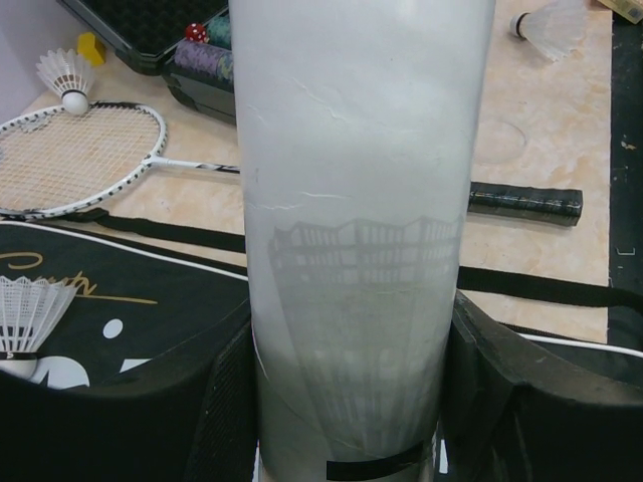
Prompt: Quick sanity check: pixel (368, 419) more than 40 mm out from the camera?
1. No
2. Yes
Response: 2

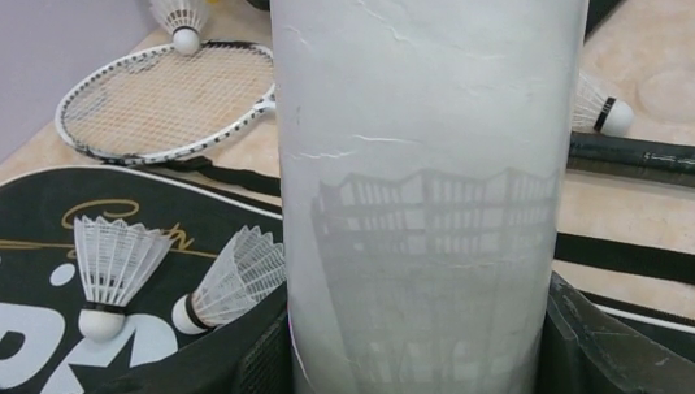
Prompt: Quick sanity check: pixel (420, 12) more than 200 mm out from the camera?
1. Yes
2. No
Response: 2

